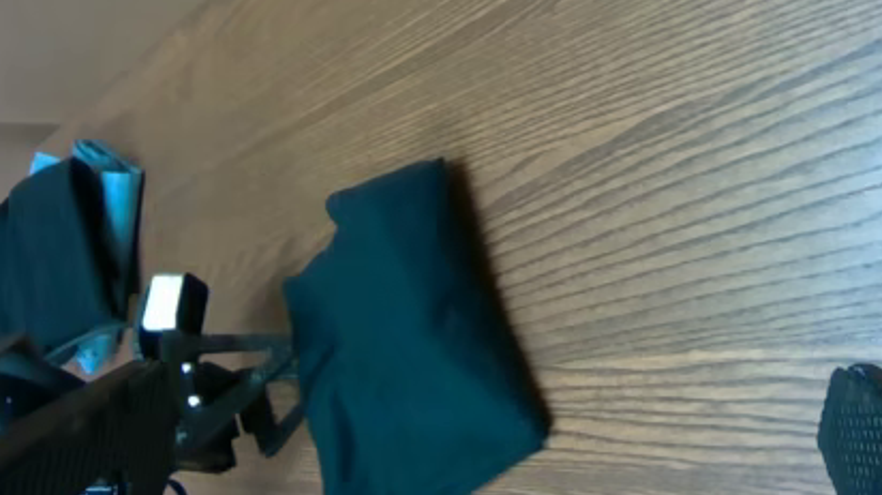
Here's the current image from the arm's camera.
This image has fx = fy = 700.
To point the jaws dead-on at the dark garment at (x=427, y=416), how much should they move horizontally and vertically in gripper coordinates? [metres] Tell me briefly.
Move 0.04 meters to the left and 0.24 meters down.
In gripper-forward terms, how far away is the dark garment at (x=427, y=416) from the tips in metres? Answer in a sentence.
The forward distance from the fingertips along the gripper's pointing direction to the dark garment at (x=427, y=416) is 0.23 meters.
